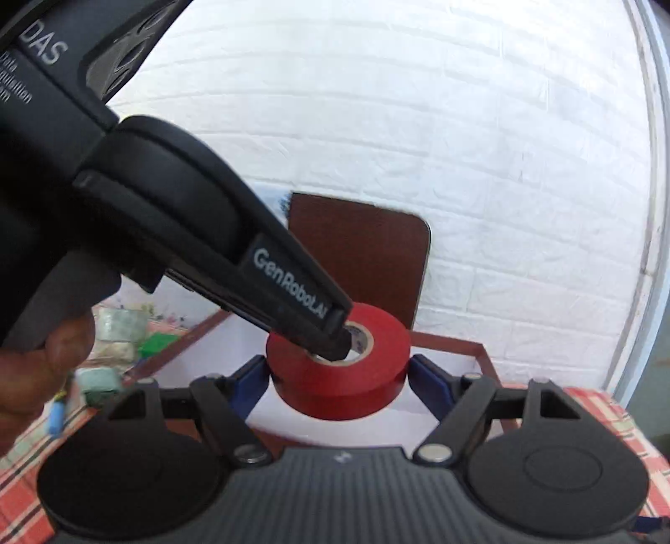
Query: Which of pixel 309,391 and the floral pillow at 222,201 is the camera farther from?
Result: This image doesn't seem to have a floral pillow in it.
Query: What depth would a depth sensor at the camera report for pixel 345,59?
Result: ~15.9 inches.
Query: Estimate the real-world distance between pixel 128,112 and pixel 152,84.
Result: ~3.1 inches.
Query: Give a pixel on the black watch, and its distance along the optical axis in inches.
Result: I can't find the black watch in this picture.
